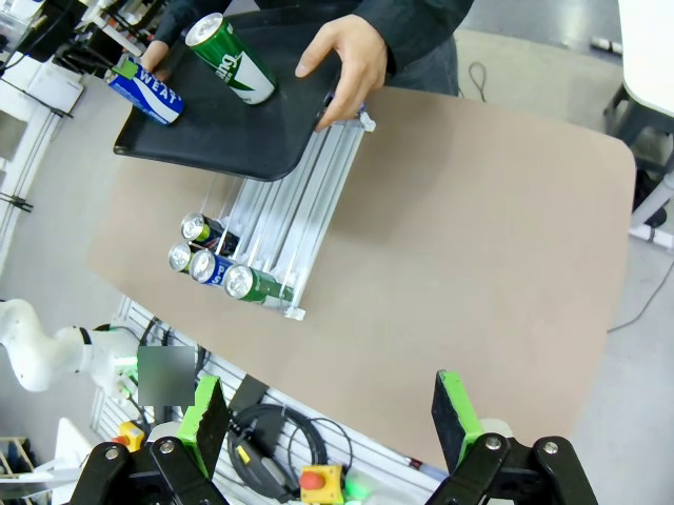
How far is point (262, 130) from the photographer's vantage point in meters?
0.453

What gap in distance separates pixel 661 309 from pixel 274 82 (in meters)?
1.524

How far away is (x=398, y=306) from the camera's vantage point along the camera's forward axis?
0.587 metres

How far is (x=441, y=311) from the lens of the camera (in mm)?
561

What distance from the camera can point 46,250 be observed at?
8.728ft

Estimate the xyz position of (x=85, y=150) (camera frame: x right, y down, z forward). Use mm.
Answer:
(-2178, -953, 2724)

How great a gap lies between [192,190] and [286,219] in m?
0.275

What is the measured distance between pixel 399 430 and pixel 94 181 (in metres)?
2.951

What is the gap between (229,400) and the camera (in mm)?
827

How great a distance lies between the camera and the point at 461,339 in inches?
21.30

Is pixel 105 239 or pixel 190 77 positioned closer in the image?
pixel 190 77

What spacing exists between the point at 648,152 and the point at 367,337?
1.545 meters

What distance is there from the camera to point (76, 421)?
2091 millimetres

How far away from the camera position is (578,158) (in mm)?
526

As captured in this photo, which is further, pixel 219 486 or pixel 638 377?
pixel 638 377

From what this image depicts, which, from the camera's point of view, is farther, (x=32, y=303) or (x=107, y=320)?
(x=32, y=303)

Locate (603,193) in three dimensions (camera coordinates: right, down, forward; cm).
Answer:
(42.3, -10.8, 50.0)

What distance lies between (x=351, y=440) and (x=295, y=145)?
56.7cm

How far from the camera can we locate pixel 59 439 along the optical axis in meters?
0.956

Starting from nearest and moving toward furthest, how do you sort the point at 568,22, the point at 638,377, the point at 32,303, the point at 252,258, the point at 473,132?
the point at 473,132 < the point at 252,258 < the point at 638,377 < the point at 568,22 < the point at 32,303

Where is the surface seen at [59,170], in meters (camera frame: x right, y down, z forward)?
(-2.628, -0.852, 2.883)

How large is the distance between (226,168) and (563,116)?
157.1 centimetres

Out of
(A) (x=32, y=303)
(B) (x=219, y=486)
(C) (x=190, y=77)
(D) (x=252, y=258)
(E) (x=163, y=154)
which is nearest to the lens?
(E) (x=163, y=154)
